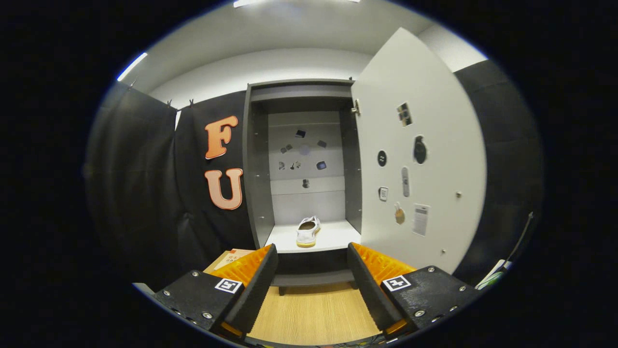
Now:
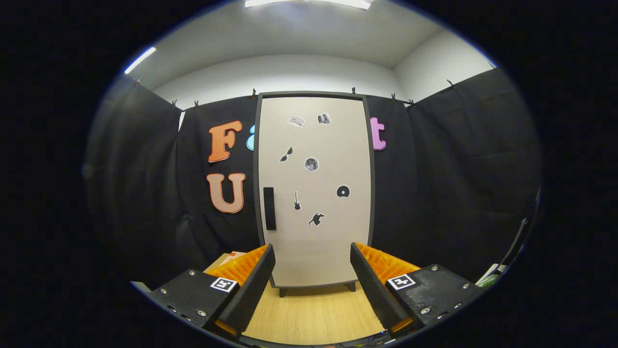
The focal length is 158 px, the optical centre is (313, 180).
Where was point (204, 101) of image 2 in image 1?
[200, 99]
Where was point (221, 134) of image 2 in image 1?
[217, 130]
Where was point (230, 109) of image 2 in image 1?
[225, 106]
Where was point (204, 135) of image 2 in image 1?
[201, 132]
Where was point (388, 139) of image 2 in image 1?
hidden
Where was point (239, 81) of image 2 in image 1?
[235, 78]
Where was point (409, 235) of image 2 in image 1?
hidden
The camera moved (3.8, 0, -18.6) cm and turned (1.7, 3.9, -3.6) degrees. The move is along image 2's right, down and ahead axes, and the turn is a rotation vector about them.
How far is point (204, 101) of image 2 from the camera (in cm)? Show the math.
Match in image 1: (200, 99)
Lens distortion: too large to triangulate
Depth ≈ 109.1 cm
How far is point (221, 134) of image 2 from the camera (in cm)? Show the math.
Match in image 1: (217, 130)
Lens distortion: too large to triangulate
Depth ≈ 102.4 cm
